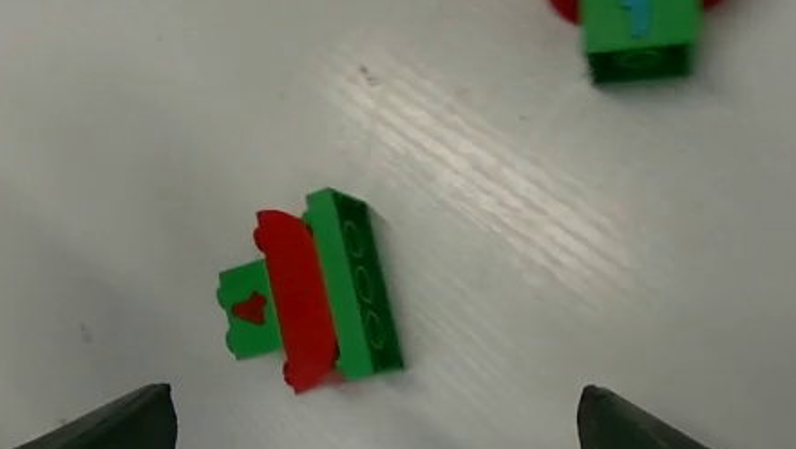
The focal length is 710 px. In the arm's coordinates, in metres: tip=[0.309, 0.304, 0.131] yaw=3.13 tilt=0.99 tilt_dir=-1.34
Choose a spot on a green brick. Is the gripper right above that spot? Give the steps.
Green brick: pixel (641, 26)
Spot straight below the gripper: (491, 389)
Error right in the picture ≈ 0.054 m
Error up in the picture ≈ 0.103 m
Picture right, in the arm's axes = (cos(yaw), sin(yaw)) = (cos(3.13), sin(3.13)) = (-1.000, 0.012)
Picture up, in the arm's axes = (-sin(yaw), cos(yaw)) = (-0.012, -1.000)
Move = error right × picture right + error up × picture up = 0.054 × (-1.000, 0.012) + 0.103 × (-0.012, -1.000) = (-0.055, -0.102) m
Target = tip + move = (0.309, 0.304) + (-0.055, -0.102) = (0.254, 0.202) m
Length of the move = √((-0.055)² + (-0.102)²) = 0.116 m
Lined up (within 0.02 m)? 0.116 ≥ 0.02, so no
